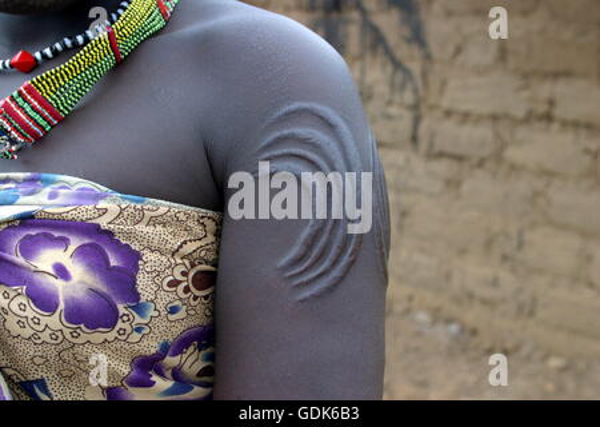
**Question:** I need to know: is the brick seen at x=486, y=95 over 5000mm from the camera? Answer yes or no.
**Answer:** no

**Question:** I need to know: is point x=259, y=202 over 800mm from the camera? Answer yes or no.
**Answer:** yes

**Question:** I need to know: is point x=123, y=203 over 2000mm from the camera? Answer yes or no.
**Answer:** no

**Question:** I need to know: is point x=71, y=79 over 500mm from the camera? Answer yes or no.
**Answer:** yes

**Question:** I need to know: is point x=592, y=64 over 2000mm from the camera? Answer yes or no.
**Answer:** yes

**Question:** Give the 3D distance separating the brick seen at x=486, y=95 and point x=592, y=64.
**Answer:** around 34cm

